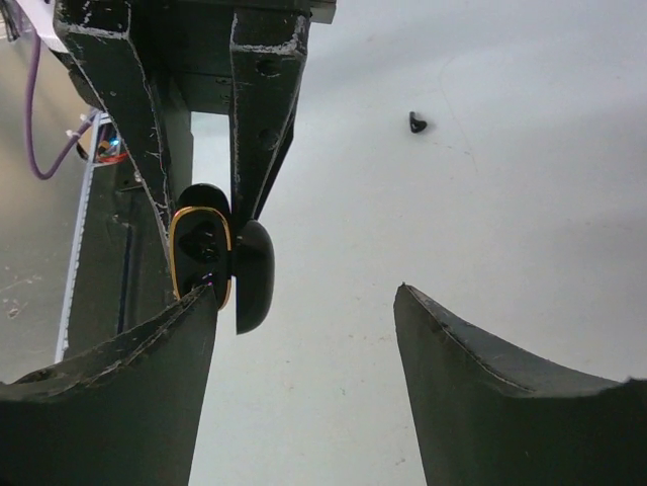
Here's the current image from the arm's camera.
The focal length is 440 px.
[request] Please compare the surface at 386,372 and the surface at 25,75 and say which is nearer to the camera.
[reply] surface at 386,372
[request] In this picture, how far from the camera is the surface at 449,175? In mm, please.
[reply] 447
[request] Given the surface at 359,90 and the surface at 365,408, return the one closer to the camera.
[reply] surface at 365,408
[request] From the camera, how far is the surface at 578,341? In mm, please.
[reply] 363
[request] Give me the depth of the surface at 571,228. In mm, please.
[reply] 405
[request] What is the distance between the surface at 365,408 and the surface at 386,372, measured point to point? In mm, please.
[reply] 35
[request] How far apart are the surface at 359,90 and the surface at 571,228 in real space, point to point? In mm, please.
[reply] 272
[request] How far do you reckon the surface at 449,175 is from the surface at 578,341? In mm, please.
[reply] 190
